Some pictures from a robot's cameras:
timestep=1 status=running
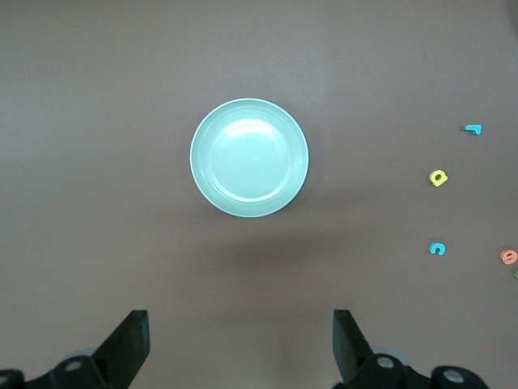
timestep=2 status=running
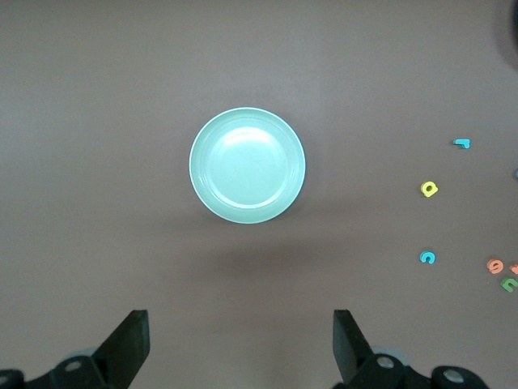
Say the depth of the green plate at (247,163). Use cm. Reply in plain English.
Approximately 55.1cm.
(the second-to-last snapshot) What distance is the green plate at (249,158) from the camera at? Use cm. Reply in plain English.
Roughly 53.9cm from the viewpoint.
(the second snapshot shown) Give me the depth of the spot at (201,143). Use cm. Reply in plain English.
Depth: 53.7cm.
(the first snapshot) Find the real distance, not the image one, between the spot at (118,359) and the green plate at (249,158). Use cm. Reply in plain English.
Around 44.2cm.
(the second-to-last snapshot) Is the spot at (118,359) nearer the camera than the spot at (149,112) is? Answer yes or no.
Yes.
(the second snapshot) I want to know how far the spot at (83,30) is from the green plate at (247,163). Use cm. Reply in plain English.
Around 35.5cm, point to point.
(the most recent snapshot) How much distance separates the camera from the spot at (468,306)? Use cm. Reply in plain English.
The depth is 59.8cm.
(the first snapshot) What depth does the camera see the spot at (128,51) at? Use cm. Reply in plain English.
52.0cm from the camera.
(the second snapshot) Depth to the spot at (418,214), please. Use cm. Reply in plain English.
Maybe 57.1cm.
